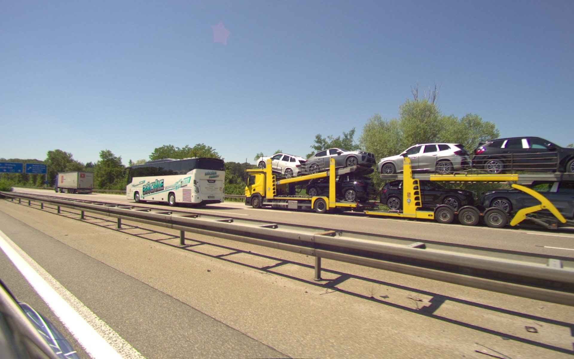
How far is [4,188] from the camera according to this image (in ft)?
97.1

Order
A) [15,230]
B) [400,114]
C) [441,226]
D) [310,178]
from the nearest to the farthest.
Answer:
[15,230]
[441,226]
[310,178]
[400,114]

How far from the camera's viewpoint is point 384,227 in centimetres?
1158

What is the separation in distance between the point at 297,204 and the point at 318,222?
6599 mm

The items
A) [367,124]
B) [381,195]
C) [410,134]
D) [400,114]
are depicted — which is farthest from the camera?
[367,124]

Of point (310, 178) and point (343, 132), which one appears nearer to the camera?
point (310, 178)

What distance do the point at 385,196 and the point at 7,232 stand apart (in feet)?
51.0

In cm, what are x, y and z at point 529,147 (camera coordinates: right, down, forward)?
(1020, -125, 1230)

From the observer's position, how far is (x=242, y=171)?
1977cm

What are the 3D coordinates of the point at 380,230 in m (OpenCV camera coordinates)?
(3.51, 1.82, 10.69)

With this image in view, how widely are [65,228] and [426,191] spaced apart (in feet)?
49.4

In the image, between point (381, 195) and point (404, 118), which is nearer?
point (381, 195)

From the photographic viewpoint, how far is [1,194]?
2896 centimetres

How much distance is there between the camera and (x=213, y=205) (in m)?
18.6

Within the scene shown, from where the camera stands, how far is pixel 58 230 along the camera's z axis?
955 centimetres

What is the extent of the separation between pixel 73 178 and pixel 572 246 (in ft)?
217

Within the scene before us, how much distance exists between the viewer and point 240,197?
19.5 metres

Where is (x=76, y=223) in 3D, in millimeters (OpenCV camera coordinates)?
(-7743, 1653, 11208)

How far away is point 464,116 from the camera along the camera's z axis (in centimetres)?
2370

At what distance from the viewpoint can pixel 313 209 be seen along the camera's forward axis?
18903 millimetres

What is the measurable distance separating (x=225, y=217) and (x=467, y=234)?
400 inches

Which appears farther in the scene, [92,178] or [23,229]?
[92,178]

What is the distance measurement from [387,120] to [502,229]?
20778mm
